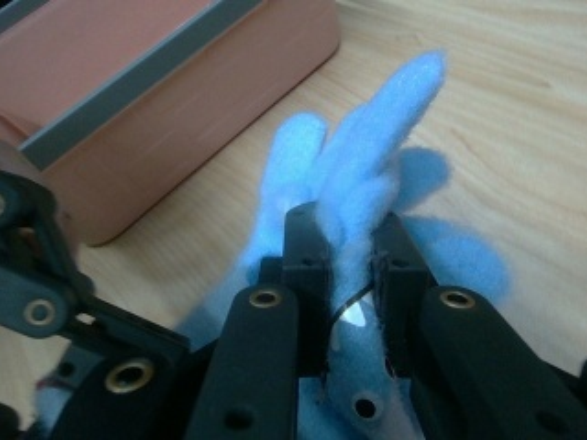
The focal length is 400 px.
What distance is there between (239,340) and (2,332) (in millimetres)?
262

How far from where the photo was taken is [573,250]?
17.9 cm

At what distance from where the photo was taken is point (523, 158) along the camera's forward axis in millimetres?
211

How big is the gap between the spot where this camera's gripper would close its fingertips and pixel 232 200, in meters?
0.15

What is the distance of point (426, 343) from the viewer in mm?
64

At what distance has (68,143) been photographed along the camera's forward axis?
0.663 feet

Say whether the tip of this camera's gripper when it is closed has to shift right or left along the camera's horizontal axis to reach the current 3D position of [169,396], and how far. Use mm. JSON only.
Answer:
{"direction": "left", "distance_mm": 28}

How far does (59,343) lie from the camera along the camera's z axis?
0.23 meters

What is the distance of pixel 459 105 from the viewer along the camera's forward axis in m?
0.24

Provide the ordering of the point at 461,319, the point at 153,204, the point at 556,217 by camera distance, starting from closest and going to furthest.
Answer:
the point at 461,319 < the point at 556,217 < the point at 153,204

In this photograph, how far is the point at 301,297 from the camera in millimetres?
76

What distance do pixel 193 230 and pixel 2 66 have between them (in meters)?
0.23

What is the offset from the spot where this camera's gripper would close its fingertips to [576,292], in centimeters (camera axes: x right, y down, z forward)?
(11.2, 2.5, 5.7)

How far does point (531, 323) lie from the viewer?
0.552 ft

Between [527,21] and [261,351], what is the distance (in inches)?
11.97

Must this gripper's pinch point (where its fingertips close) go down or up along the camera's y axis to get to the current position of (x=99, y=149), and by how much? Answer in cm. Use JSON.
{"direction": "up", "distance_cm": 4.5}

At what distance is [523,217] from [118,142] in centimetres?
21.6

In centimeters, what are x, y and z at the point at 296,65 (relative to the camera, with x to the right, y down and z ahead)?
(0.2, -10.9, 27.9)

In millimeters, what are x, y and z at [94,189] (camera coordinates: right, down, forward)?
(-114, -17, 229)

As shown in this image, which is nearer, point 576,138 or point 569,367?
point 569,367

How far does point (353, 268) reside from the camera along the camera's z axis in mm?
85

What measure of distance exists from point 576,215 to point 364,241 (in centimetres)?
15.5

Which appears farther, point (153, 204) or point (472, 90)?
point (153, 204)

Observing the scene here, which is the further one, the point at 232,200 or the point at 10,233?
the point at 232,200

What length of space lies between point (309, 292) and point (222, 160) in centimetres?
21.3

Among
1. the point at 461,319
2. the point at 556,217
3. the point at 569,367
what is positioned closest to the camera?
the point at 461,319

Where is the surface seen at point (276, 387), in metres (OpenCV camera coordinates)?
(-0.002, 0.022, 0.052)
